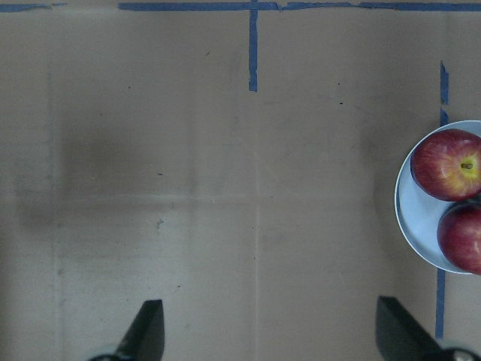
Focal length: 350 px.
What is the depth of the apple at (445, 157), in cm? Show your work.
Real size ~ 7.5 cm
Endpoints: (445, 130), (445, 200)
Size in the image = 200 - 130 = 70 px
Depth = focal length * real size / size in the image = 350 * 7.5 / 70 = 37.5 cm
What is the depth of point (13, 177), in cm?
42.4
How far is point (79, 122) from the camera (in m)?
0.42
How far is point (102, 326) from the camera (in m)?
0.43
